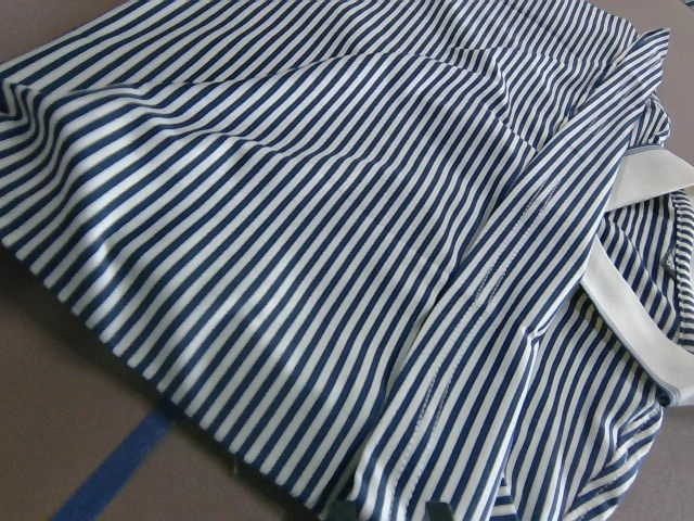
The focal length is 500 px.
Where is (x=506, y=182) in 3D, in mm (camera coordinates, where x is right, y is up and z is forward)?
(87, 42, 276)

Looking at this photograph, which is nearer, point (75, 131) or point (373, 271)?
point (75, 131)

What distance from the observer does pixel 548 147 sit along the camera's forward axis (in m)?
0.300

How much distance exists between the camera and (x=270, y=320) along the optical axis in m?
0.190

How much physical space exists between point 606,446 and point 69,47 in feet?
0.974

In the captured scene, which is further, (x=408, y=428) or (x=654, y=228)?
(x=654, y=228)

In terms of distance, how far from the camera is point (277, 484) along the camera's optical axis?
0.173 metres

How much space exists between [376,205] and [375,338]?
6.5 cm

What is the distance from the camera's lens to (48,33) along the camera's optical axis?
0.223 meters

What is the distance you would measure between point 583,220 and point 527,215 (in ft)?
0.111

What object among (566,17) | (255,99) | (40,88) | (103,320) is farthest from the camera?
(566,17)

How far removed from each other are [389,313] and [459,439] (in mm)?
56

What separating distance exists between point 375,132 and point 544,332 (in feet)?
0.428

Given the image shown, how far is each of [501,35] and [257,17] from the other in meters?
0.177

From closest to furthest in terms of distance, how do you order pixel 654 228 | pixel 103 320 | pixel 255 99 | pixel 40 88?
pixel 103 320 < pixel 40 88 < pixel 255 99 < pixel 654 228

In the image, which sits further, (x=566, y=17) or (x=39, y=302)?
(x=566, y=17)

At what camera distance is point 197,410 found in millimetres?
173

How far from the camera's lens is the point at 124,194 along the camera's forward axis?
7.34 inches

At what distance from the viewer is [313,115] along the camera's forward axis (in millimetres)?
254

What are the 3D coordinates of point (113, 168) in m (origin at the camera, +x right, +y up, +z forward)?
(-0.088, 0.034, 0.187)

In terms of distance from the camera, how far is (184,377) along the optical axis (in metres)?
0.173

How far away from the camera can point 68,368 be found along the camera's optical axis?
168 mm

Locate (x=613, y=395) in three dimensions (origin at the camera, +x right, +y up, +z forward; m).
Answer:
(0.123, -0.064, 0.233)
